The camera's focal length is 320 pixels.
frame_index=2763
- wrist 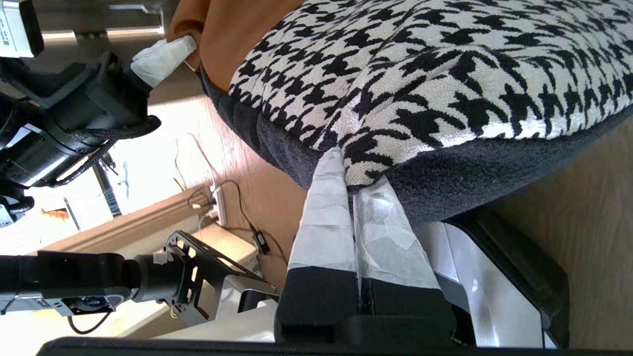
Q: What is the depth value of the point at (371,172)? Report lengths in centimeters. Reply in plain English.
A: It's 11.3 centimetres away.
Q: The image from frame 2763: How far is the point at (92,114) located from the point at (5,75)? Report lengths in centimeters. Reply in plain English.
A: Close to 6.8 centimetres.
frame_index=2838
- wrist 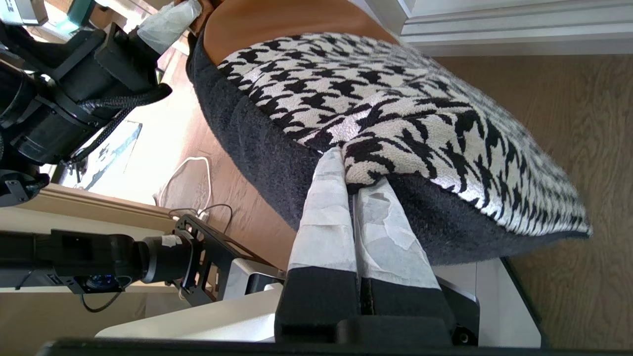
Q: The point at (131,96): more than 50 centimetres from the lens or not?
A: No
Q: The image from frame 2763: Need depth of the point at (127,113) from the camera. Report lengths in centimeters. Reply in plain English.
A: 27.9 centimetres, roughly.
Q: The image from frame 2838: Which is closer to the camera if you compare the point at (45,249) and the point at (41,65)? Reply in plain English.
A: I'd say the point at (41,65).
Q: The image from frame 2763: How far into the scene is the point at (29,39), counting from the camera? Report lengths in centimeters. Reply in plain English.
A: It's 25.4 centimetres away.
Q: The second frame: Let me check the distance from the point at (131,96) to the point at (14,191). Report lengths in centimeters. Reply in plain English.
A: Somewhere around 16.7 centimetres.
